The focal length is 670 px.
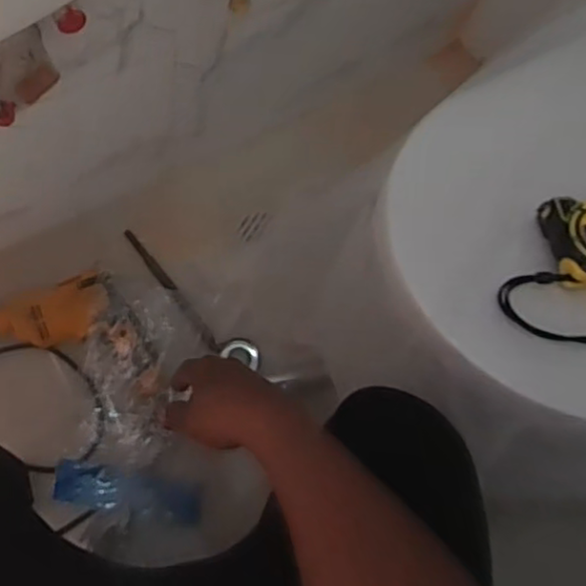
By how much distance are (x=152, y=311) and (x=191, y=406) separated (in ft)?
1.22

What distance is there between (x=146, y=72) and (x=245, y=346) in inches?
16.38

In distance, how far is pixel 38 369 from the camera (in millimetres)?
927

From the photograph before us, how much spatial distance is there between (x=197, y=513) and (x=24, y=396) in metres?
0.29

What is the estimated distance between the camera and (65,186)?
0.96m

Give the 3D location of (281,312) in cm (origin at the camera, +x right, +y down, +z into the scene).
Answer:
(-2.7, 2.5, 104.1)

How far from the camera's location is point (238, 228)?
42.18 inches

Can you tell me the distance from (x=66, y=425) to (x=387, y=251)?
21.77 inches

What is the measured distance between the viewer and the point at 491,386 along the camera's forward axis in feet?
1.91

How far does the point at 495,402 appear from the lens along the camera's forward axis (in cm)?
58.7

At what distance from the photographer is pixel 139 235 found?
40.46 inches

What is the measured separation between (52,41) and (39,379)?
47.7 centimetres

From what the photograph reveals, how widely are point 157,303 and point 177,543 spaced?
0.31 metres

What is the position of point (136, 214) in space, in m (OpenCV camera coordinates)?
(-0.251, -0.125, 1.022)

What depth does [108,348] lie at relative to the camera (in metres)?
0.93

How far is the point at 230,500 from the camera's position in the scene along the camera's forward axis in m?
0.89

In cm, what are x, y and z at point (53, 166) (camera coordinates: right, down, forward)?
(-36.1, -18.8, 93.7)

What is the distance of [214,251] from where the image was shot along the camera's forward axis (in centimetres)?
105.3
